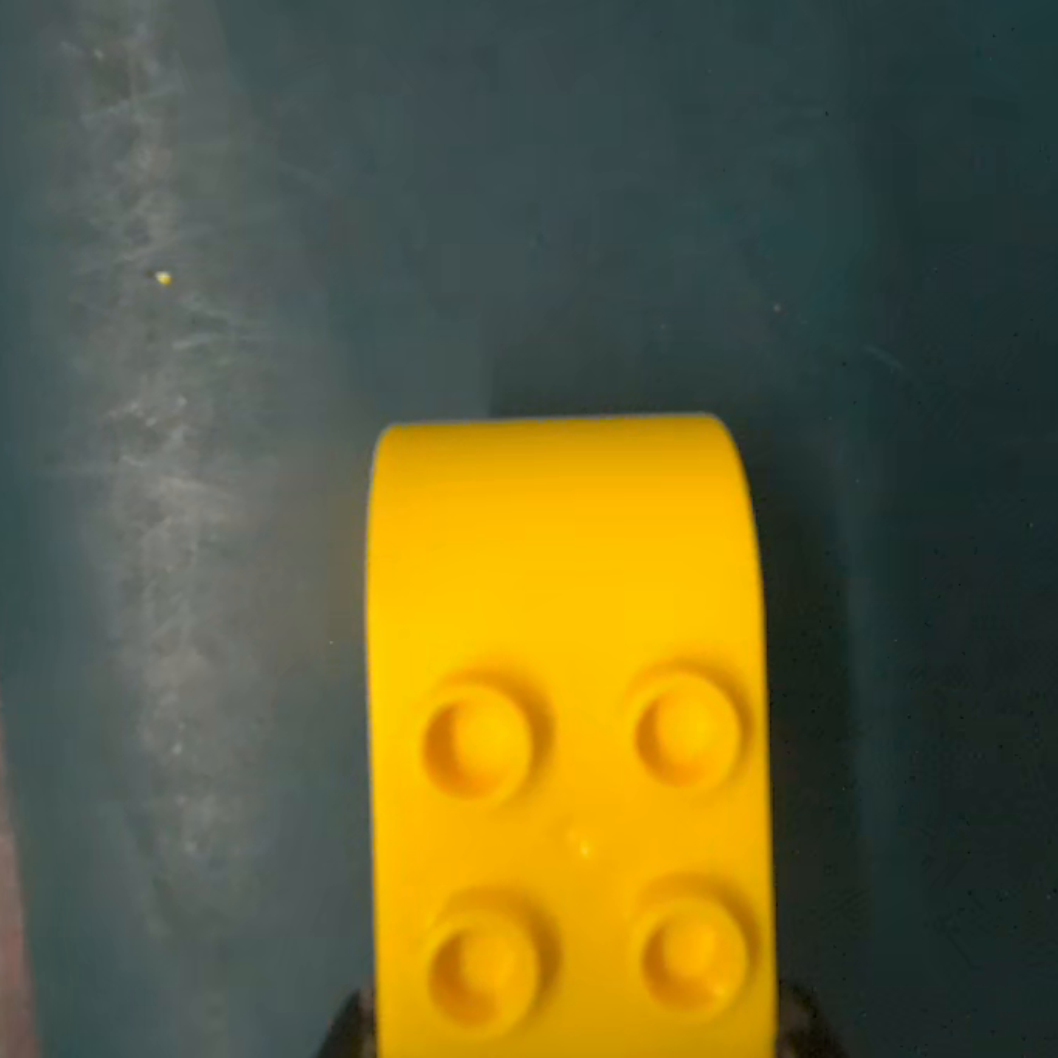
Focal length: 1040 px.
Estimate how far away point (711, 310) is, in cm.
12.3
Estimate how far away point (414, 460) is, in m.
0.09
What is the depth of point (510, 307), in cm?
12.2
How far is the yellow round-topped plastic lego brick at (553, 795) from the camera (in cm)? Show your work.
True size ≈ 3.2 cm
Edges: (372, 801), (767, 790)
Size in pixels = √((767 − 372)² + (801 − 790)²) = 395 px
Distance = focal length × true size / size in pixels = 1040 × 3.2 / 395 = 8.4 cm
